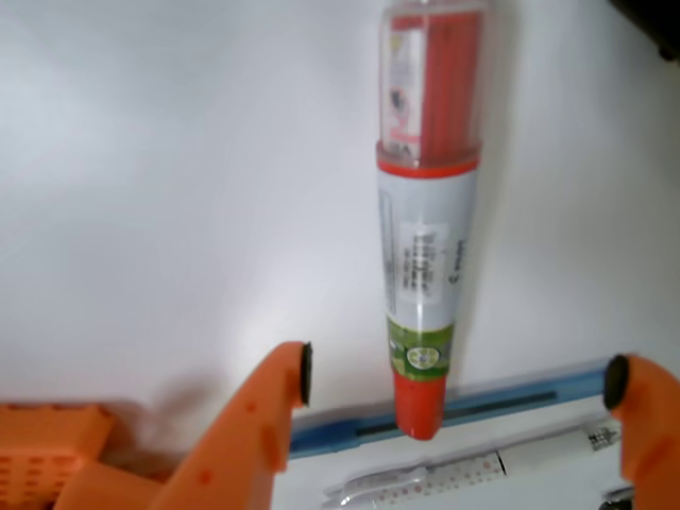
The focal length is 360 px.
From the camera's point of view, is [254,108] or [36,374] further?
[36,374]

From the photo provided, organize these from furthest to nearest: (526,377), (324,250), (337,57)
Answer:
(526,377)
(324,250)
(337,57)

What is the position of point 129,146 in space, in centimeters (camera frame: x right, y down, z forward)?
(-5.2, -2.7, 8.4)

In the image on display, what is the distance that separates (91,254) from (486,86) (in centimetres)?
10.9

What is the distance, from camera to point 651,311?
12.4cm

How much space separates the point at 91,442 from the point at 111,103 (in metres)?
0.111

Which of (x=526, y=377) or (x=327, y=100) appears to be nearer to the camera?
(x=327, y=100)

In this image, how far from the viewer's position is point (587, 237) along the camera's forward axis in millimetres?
106

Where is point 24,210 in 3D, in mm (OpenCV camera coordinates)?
(-83, -13, 91)

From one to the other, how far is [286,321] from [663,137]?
4.53 inches

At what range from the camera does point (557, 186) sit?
97mm

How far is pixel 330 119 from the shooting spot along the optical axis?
84 mm

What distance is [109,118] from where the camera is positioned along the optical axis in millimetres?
81

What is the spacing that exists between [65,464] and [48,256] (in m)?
0.073

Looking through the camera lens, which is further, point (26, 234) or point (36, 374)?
point (36, 374)

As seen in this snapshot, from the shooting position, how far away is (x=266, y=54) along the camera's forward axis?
0.251ft

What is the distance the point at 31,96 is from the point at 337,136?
6.7 centimetres

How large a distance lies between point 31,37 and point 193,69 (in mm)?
33

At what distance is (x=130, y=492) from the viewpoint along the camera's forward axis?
0.114 meters

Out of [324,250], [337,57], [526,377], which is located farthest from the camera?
[526,377]

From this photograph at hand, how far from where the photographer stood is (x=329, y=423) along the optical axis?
0.479 feet

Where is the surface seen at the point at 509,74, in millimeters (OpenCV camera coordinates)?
(35, -42, 82)

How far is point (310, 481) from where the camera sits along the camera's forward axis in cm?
16.9
